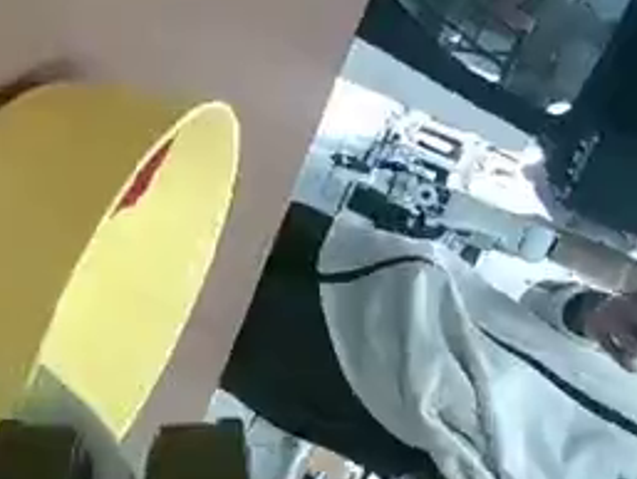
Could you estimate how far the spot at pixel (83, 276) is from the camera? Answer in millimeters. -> 290 mm
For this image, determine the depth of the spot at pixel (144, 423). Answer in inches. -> 21.6 in
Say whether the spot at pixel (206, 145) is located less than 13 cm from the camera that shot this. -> nope
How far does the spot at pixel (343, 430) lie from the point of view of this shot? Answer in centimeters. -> 119.5 cm
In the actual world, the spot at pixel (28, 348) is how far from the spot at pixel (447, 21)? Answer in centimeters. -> 102.3 cm
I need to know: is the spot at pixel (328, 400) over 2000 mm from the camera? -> nope
